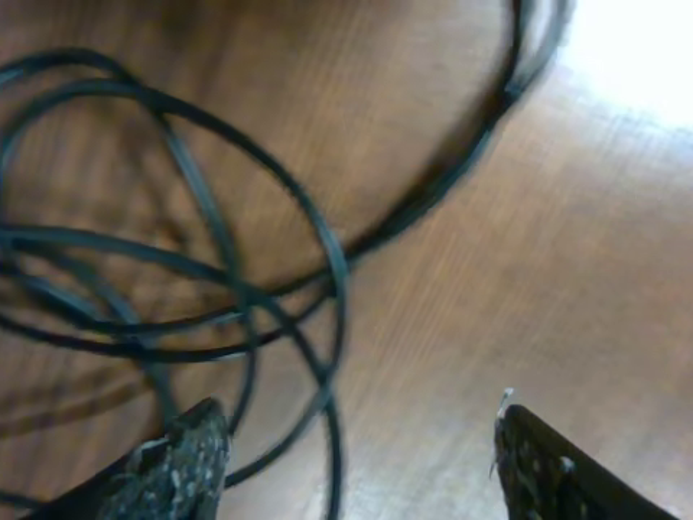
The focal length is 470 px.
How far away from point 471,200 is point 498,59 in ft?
0.12

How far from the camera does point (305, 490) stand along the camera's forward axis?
0.544 feet

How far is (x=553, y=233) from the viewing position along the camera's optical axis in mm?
140

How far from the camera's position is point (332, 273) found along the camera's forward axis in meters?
0.14

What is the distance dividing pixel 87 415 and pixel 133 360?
0.085 ft

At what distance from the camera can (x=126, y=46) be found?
0.12m

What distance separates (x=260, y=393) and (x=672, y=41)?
0.16 m

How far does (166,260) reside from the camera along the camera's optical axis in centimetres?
13.3

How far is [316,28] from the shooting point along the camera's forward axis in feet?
0.39

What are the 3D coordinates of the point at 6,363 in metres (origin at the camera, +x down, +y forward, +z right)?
(0.030, 0.142, -0.099)

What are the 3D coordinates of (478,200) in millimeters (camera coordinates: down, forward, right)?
(-17, 135, 39)

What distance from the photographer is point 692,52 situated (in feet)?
0.41

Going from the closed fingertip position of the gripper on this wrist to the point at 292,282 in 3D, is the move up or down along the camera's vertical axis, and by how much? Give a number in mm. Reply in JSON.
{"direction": "up", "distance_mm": 27}

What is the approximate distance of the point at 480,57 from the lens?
0.12 metres

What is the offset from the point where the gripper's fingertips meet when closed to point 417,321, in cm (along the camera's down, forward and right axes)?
(-1.5, 5.2, 1.8)

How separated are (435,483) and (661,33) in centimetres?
16.0

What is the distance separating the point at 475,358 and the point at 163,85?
12.1cm

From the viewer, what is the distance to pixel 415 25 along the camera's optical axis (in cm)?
11.8

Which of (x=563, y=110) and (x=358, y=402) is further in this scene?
(x=358, y=402)

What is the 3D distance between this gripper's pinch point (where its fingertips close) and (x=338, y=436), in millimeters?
70

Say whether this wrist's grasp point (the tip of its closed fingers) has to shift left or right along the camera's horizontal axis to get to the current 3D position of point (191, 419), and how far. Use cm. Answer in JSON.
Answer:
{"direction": "left", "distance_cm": 3.1}

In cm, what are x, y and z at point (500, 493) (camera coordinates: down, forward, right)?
(8.8, 17.3, 5.8)

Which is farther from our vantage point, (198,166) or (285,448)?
(285,448)

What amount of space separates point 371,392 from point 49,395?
0.324 ft

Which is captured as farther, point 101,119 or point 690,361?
point 690,361
